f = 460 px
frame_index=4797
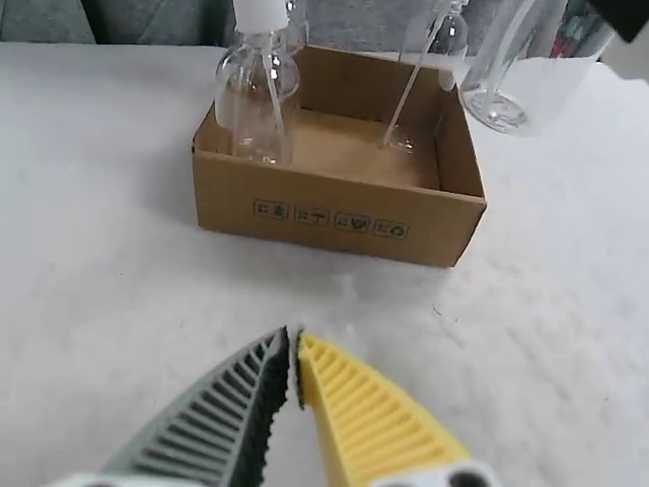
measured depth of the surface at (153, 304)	25 cm.
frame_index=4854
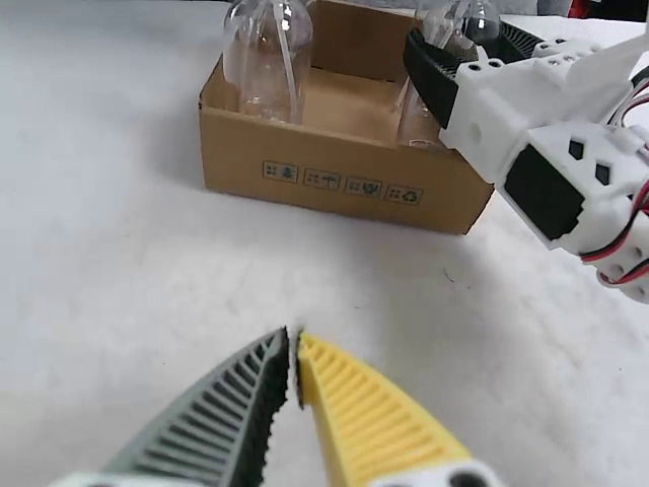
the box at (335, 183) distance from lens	27 cm.
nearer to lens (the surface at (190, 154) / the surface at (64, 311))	The surface at (64, 311).
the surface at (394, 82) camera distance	42 cm.
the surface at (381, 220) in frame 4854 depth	29 cm.
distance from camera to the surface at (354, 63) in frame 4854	41 cm.
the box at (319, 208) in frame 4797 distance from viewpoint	28 cm.
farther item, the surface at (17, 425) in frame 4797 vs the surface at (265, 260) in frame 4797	The surface at (265, 260) in frame 4797.
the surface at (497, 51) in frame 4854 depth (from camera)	27 cm.
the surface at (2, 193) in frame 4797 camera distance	30 cm.
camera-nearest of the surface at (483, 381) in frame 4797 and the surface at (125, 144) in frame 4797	The surface at (483, 381) in frame 4797.
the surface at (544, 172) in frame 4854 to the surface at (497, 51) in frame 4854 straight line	11 cm.
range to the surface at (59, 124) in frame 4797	36 cm.
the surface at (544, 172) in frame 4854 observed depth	19 cm.
